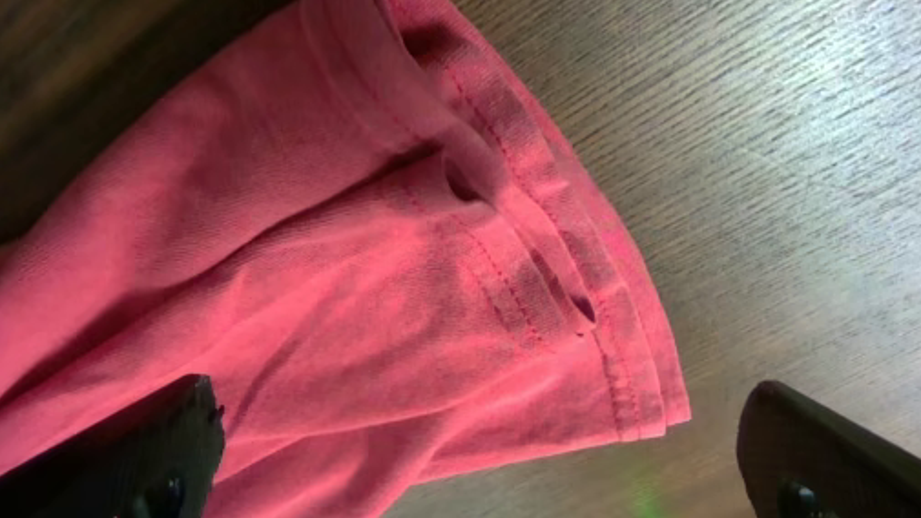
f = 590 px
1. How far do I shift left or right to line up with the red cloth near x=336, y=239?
Left by 3.3 cm.
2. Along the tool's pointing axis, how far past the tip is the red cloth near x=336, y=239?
4.9 cm.
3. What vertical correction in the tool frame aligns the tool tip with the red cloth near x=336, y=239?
Up by 0.4 cm.
